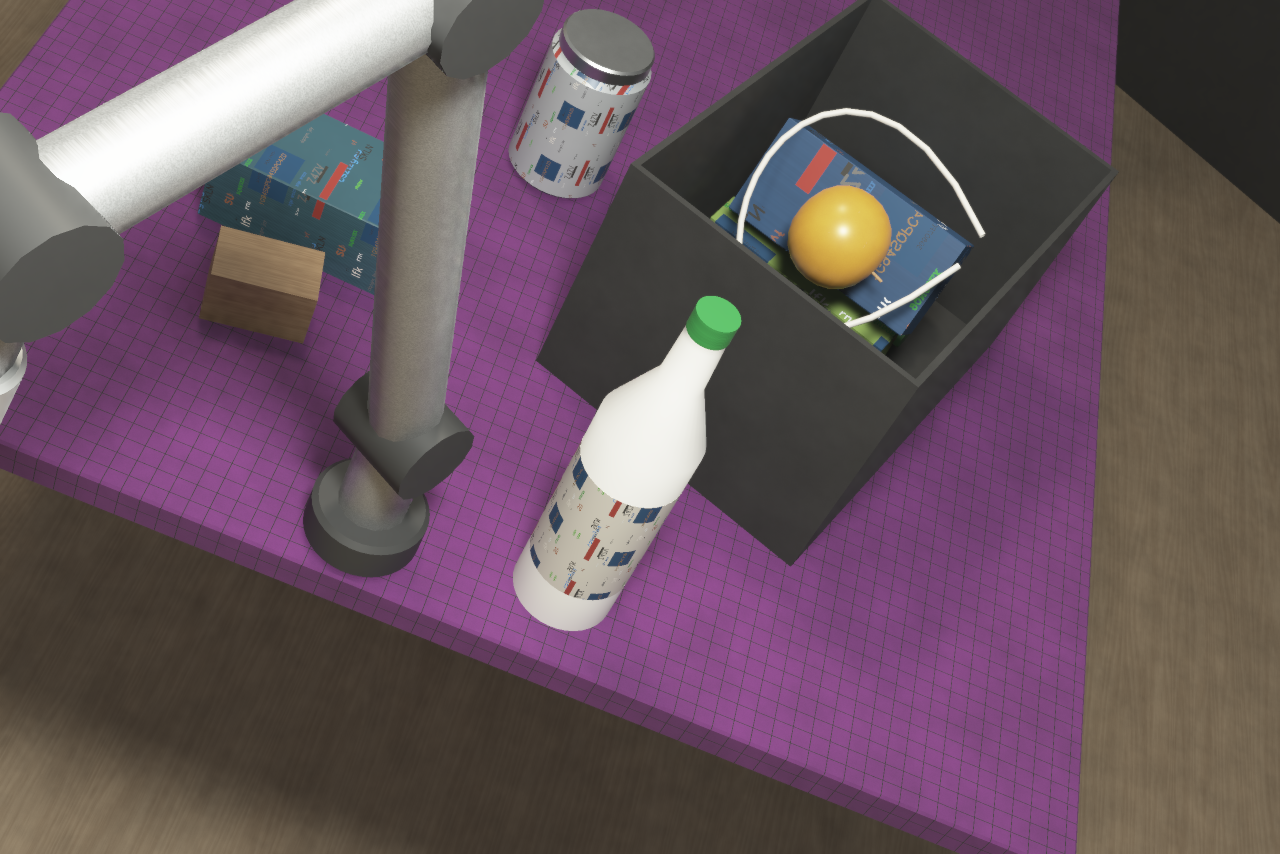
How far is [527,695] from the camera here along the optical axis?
236.1 centimetres

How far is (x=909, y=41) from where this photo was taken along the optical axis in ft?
5.34

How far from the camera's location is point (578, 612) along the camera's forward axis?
134.9 cm

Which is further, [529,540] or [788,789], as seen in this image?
[788,789]

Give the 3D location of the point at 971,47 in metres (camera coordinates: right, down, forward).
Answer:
(0.355, -0.406, 2.047)

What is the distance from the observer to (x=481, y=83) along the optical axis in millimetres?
951

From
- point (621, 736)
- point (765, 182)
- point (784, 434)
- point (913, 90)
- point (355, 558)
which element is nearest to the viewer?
point (355, 558)

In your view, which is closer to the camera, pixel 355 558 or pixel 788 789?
pixel 355 558

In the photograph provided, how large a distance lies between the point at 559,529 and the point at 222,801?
98.2cm

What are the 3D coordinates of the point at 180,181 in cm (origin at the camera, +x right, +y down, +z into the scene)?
(-19.3, -10.3, 80.3)

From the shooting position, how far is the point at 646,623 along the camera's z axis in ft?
4.58

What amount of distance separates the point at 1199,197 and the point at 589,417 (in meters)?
2.42

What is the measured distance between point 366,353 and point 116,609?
35.74 inches

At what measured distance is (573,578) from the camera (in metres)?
1.32

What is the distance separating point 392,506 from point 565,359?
256mm

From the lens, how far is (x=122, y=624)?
222.3 cm

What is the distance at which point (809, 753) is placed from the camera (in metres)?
1.37
